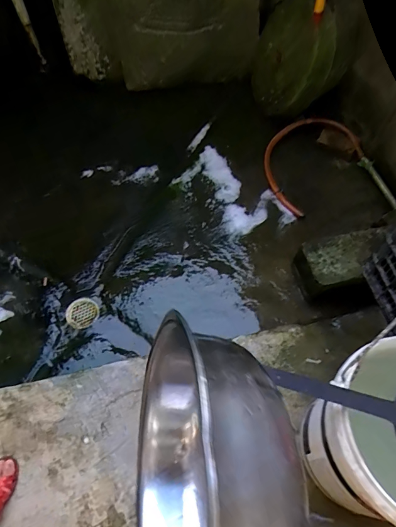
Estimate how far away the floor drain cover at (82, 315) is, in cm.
133.8
